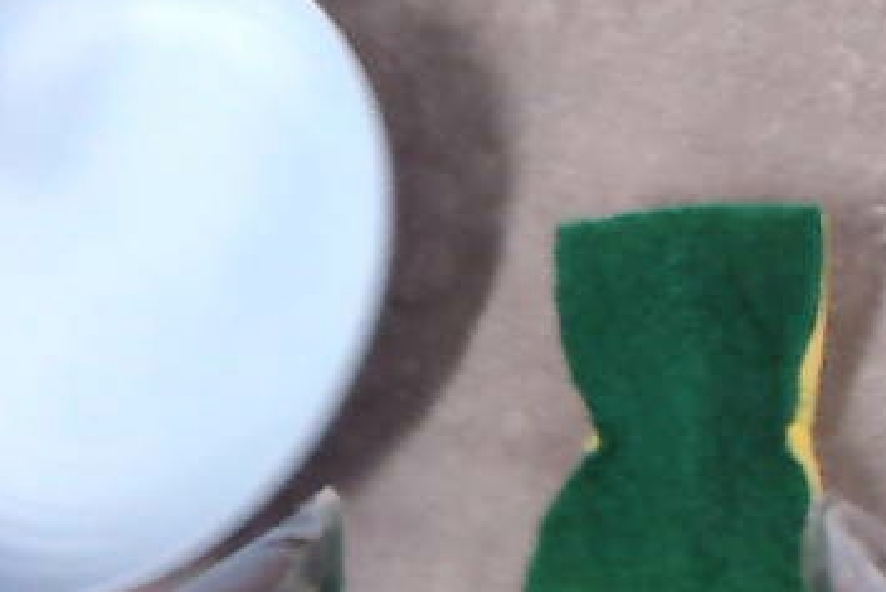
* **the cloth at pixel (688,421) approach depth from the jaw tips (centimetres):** 11.7
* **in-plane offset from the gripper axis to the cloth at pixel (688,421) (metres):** right by 0.025, then down by 0.045
